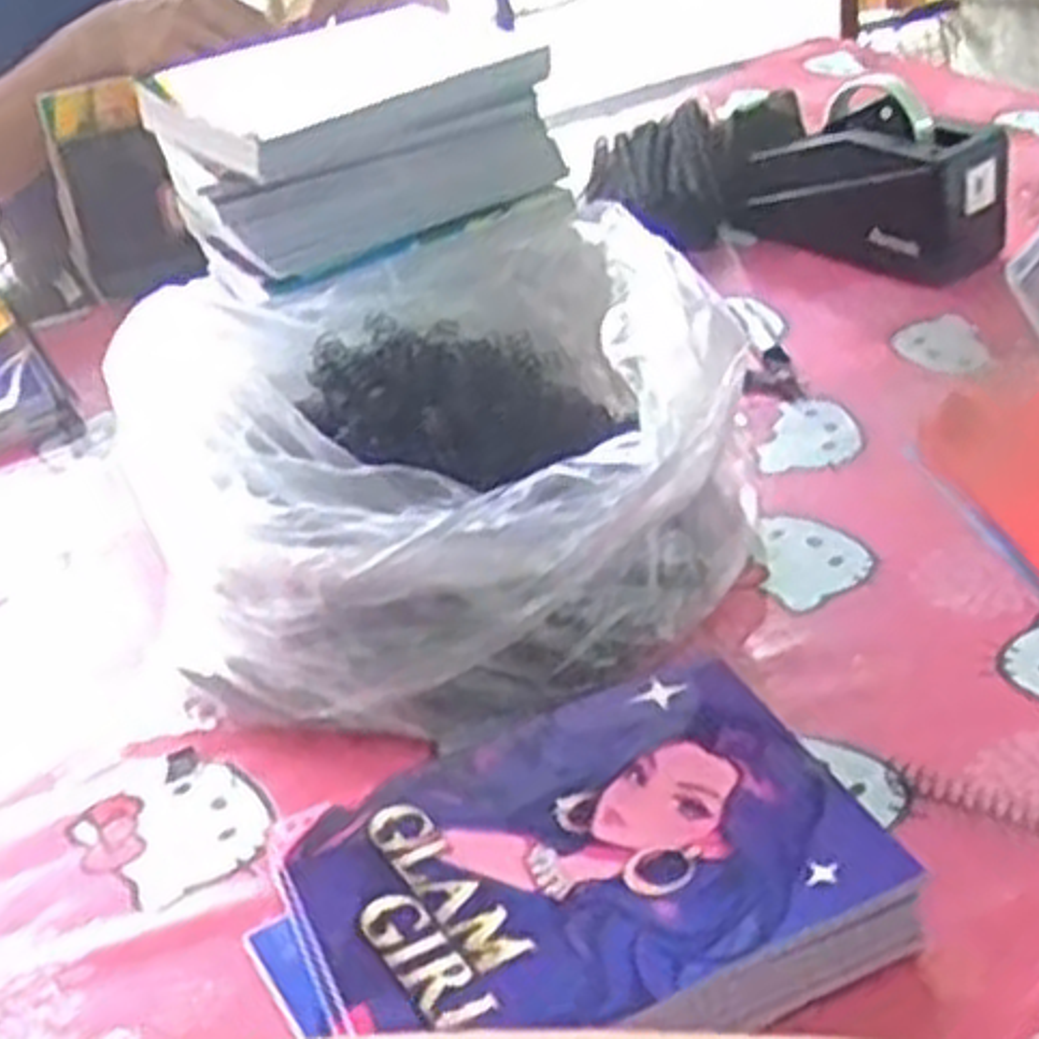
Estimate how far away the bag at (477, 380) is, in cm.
71.1
